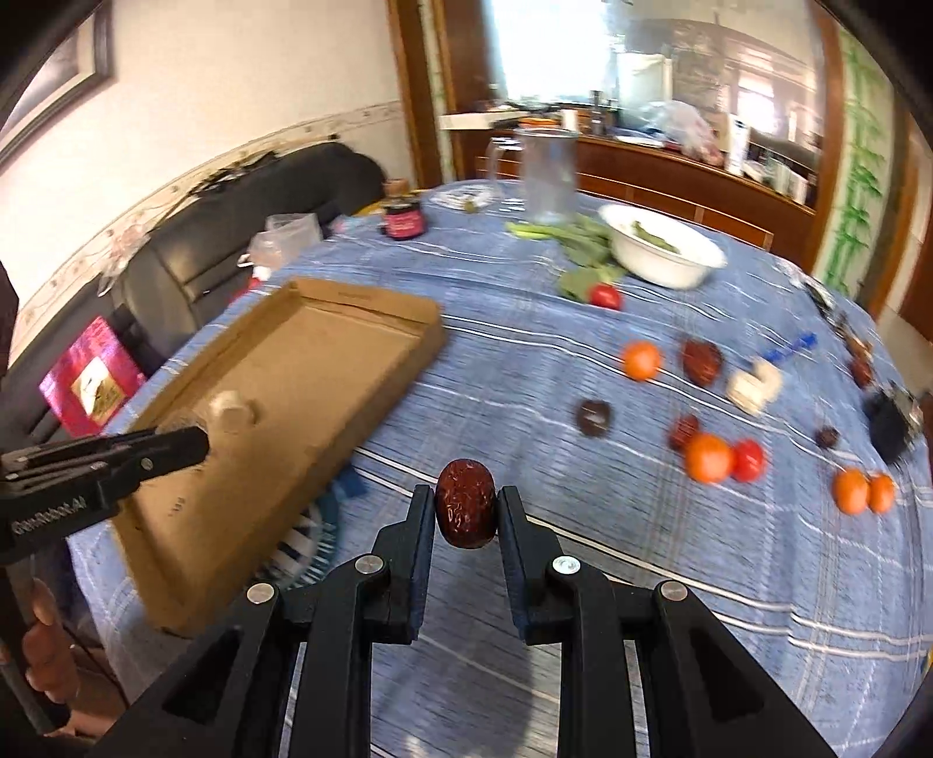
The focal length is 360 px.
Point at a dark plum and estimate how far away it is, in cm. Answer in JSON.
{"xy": [593, 417], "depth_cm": 21.6}
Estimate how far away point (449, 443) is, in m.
0.23
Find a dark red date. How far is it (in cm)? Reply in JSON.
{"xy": [465, 511], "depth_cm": 11.2}
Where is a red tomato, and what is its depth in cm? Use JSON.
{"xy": [748, 459], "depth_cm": 17.0}
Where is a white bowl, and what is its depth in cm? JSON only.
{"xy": [662, 251], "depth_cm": 28.7}
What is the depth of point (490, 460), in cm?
22.1
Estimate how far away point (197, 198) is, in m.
0.84
